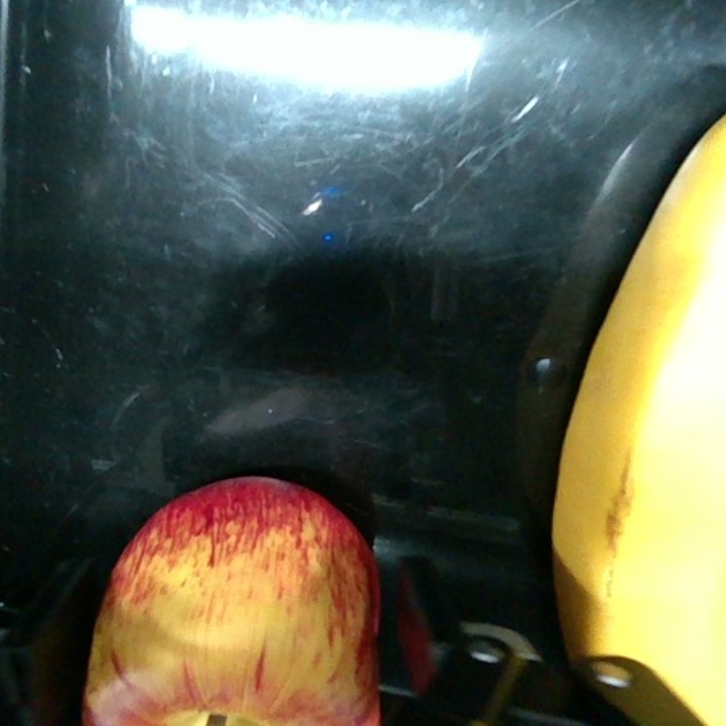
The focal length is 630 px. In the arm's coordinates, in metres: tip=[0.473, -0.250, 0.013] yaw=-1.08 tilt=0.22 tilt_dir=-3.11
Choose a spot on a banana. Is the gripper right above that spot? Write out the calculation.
Banana: at (686, 417)
Going straight down, the gripper lands at: (259, 538)
Offset right in the picture ≈ 0.095 m
Offset up in the picture ≈ 0.054 m
Picture right, in the arm's axes = (cos(yaw), sin(yaw)) = (cos(-1.08), sin(-1.08)) = (0.471, -0.882)
Picture up, in the arm's axes = (-sin(yaw), cos(yaw)) = (0.882, 0.471)
Move = offset right · picture right + offset up · picture up = 0.095 · (0.471, -0.882) + 0.054 · (0.882, 0.471) = (0.092, -0.058) m
New position = tip + move = (0.473, -0.250) + (0.092, -0.058) = (0.565, -0.308) m
Length of the move = √(0.092² + (-0.058)²) = 0.109 m
Lined up (within 0.02 m)? 0.109 ≥ 0.02, so no
